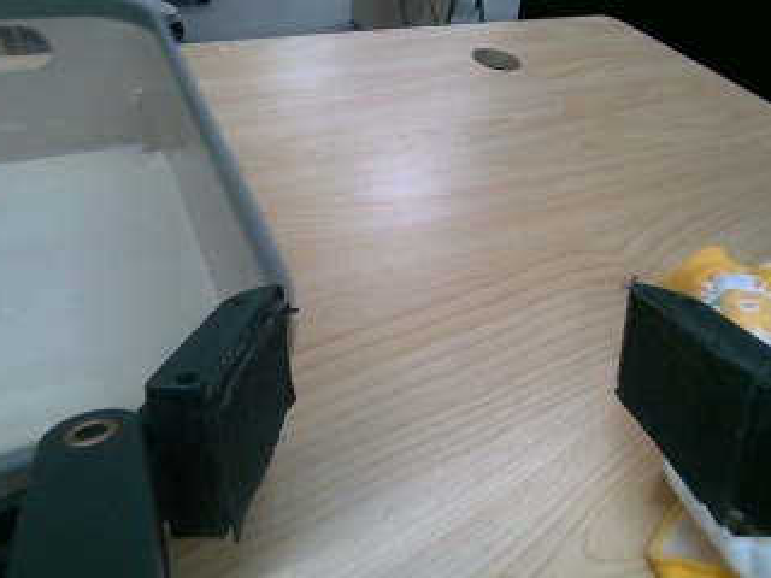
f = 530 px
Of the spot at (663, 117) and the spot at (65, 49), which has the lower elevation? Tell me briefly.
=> The spot at (663, 117) is lower.
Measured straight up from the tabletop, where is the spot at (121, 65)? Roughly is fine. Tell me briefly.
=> It's 6 centimeters up.
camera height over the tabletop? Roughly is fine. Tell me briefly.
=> It's 20 centimeters up.
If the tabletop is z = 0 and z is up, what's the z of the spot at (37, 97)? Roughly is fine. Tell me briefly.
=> It's 4 centimeters up.
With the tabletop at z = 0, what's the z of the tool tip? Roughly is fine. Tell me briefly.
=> The tips are 12 centimeters up.
